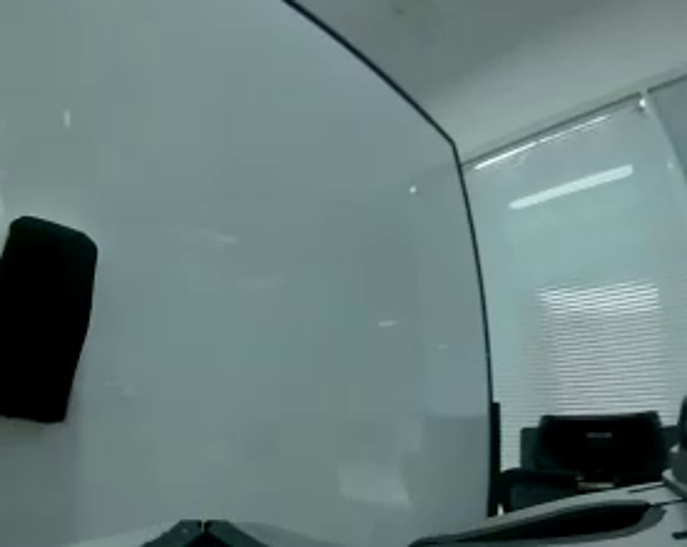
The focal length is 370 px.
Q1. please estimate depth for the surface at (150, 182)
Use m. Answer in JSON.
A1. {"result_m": 0.256}

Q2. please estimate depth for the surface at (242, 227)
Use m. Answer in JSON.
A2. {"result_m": 0.319}

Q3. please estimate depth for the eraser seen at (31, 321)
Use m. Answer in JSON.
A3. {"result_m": 0.144}

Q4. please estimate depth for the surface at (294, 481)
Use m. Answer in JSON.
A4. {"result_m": 0.294}

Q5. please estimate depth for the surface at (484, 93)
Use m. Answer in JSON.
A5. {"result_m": 2.109}

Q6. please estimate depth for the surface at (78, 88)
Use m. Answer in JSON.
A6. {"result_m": 0.226}

